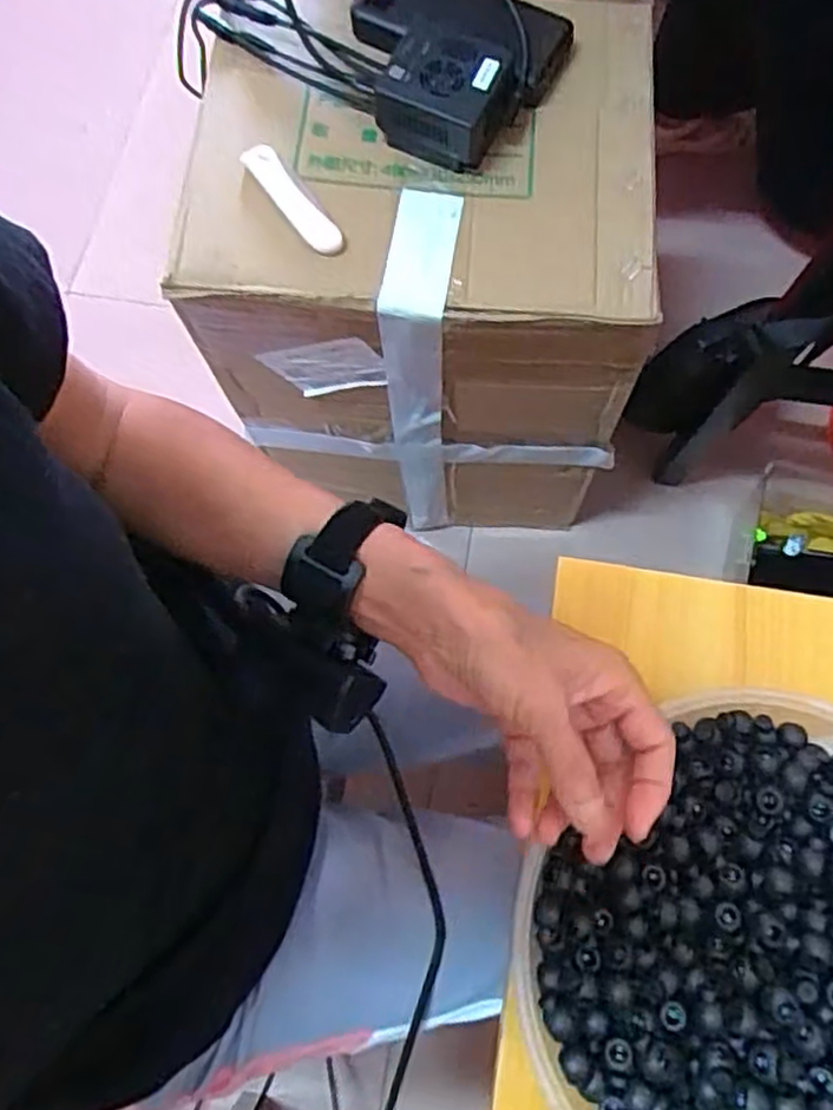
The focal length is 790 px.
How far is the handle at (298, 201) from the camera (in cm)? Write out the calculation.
Edges: (249, 149), (338, 255)
Actual size ~ 9.5 cm
Size in the image = sqrt((338 - 249)**2 + (255 - 149)**2) = 138 px
Distance = focal length * actual size / size in the image = 790 * 9.5 / 138 = 54.4 cm
